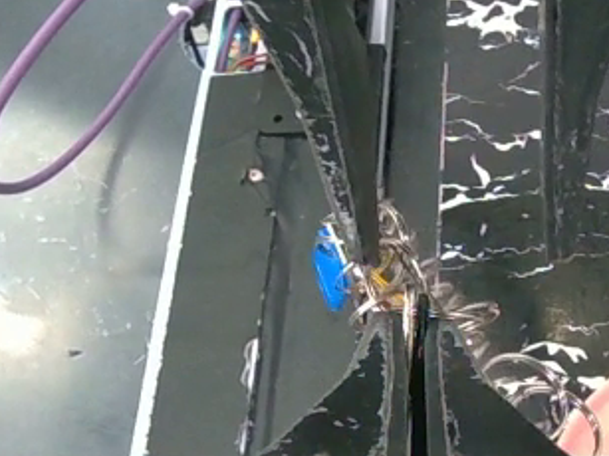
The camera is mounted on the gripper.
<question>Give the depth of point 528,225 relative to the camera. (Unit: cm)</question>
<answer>It's roughly 44.9 cm from the lens.</answer>
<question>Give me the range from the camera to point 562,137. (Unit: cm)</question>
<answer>I'd say 14.3 cm.</answer>
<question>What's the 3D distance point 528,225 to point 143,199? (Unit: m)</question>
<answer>Around 0.251 m, point to point.</answer>
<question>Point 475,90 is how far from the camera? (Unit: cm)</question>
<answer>49.6 cm, roughly.</answer>
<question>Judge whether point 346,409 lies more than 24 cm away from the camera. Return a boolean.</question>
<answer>false</answer>
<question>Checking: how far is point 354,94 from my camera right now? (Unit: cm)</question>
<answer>About 16.2 cm from the camera.</answer>
